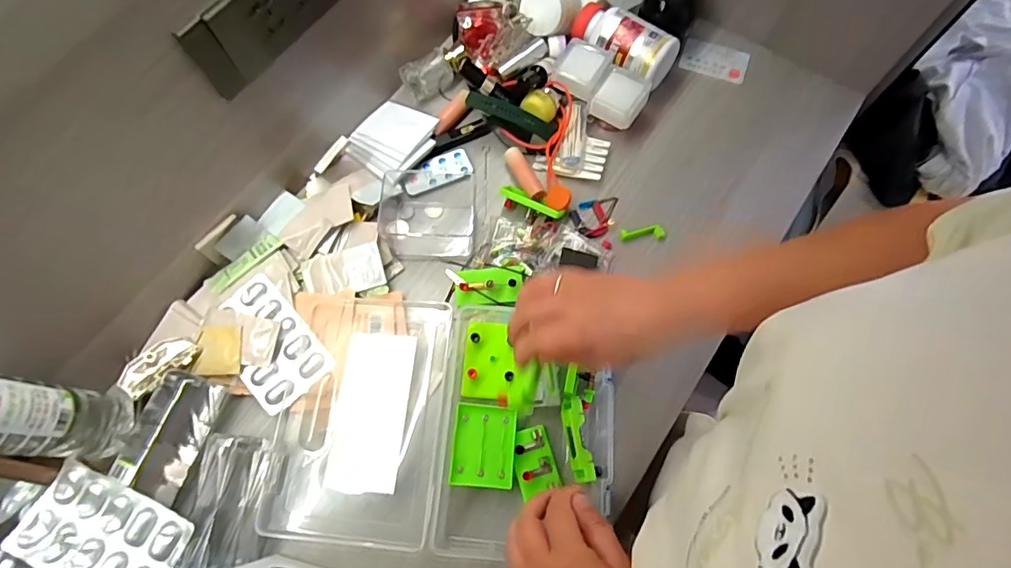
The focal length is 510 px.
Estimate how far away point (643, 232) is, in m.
0.577
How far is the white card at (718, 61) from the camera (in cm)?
67.0
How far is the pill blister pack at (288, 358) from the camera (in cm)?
53.4
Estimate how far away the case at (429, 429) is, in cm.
50.2
